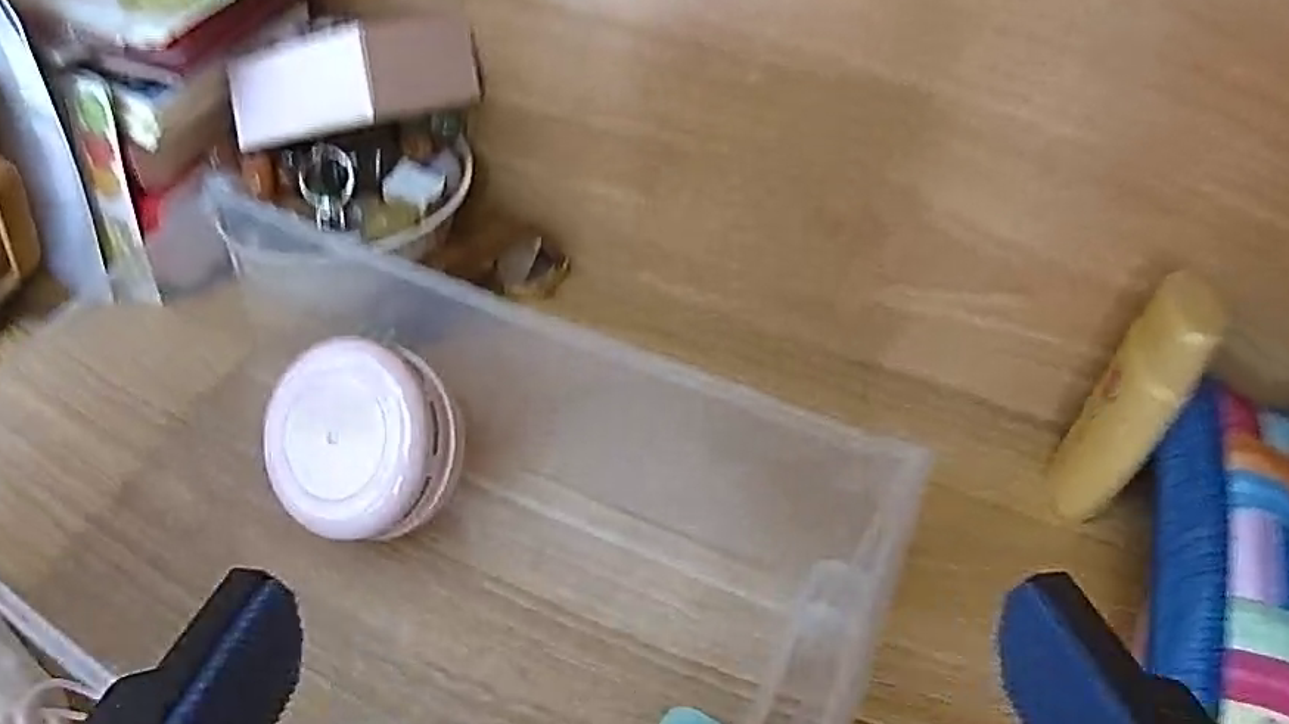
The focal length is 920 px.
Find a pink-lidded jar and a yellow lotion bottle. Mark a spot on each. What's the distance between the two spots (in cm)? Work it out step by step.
Pink-lidded jar: pixel (360, 419), depth: about 26.0 cm
Yellow lotion bottle: pixel (1162, 353), depth: about 26.7 cm
Difference across the image: about 25.5 cm
Depth difference = 26.7 - 26.0 = 0.7 cm
Straight-line distance = sqrt(difference across the image^2 + depth difference^2) = sqrt(25.5^2 + 0.7^2) = 25.5 cm
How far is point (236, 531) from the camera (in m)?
0.29
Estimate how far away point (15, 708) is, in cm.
18.5
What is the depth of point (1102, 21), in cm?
25.7
